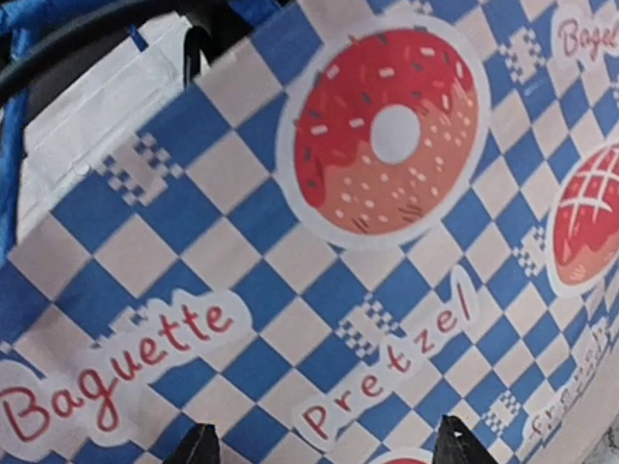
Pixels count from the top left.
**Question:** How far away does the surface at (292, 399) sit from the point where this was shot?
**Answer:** 10.5 centimeters.

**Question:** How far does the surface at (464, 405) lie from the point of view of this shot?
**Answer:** 13.0 centimeters.

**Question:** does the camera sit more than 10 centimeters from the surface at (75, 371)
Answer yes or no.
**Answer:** No.

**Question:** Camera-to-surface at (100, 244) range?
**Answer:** 8.3 centimeters.

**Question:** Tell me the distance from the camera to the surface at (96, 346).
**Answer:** 8.5 centimeters.

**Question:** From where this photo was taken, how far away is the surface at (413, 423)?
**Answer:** 12.3 centimeters.

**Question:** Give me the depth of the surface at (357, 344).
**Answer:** 11.1 centimeters.

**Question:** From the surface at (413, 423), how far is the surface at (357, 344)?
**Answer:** 3.3 centimeters.

